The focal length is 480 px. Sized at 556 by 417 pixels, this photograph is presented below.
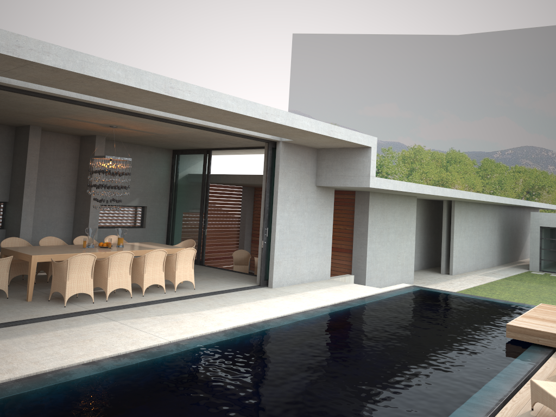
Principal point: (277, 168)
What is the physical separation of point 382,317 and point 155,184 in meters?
8.03

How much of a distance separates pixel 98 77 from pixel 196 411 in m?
3.84

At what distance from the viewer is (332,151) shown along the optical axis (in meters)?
11.6

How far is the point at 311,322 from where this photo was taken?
25.6ft

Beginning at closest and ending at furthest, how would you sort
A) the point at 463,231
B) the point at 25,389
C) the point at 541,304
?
the point at 25,389 < the point at 541,304 < the point at 463,231

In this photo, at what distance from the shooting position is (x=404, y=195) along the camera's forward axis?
15703mm

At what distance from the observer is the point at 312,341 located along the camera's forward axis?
6.71 m

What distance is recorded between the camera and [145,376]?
5107 millimetres

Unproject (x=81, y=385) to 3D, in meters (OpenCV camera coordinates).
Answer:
(-1.95, 2.16, 4.76)

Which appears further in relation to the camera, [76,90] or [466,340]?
[466,340]

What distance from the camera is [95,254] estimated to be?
8859 mm

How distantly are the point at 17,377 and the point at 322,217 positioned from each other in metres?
8.14

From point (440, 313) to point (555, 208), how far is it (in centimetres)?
2261

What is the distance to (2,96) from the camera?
734cm

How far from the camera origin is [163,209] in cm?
1416

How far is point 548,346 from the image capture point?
7013mm

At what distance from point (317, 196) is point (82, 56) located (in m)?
7.35

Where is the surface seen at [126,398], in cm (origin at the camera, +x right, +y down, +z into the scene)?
(-142, 217, 451)

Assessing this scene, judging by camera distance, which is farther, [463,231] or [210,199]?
[463,231]

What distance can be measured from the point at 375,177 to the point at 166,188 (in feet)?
21.1

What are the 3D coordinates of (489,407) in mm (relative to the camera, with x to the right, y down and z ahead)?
(2116, 2394, 4800)

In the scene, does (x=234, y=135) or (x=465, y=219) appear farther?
(x=465, y=219)

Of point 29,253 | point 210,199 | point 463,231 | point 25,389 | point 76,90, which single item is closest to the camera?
point 25,389
